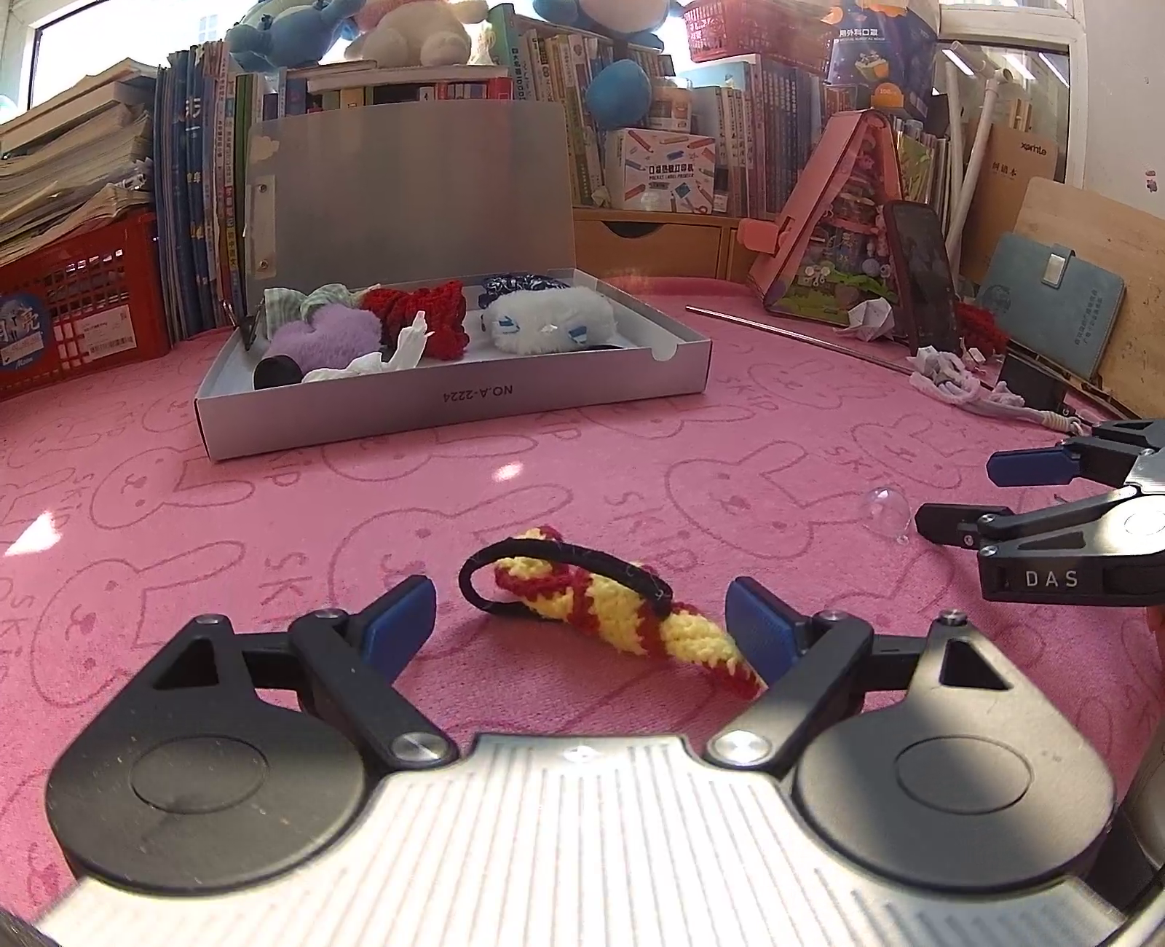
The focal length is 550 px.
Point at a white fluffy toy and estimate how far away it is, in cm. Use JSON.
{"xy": [528, 320], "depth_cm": 35.6}
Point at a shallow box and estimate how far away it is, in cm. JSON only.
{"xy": [410, 195], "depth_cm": 44.6}
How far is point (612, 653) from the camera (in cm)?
16.0
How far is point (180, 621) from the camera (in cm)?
14.8
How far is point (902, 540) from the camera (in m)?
0.21
